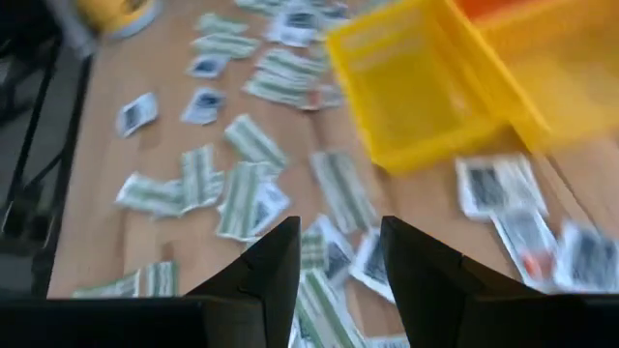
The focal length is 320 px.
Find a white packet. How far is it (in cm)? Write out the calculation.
Position in the image: (138, 112)
Opposite edges: (116, 127), (156, 102)
Size in pixels = sqrt((156 - 116)^2 + (127 - 102)^2) = 47 px
True size ≈ 6.1 cm
Depth = focal length * true size / size in pixels = 320 * 6.1 / 47 = 41.5 cm
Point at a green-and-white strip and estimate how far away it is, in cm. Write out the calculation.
Position in the image: (349, 203)
Opposite edges: (326, 198), (360, 183)
Size in pixels = sqrt((360 - 326)^2 + (198 - 183)^2) = 37 px
True size ≈ 3.3 cm
Depth = focal length * true size / size in pixels = 320 * 3.3 / 37 = 28.5 cm
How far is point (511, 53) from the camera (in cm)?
27.4
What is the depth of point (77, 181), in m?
0.384
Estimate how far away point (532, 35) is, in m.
0.262
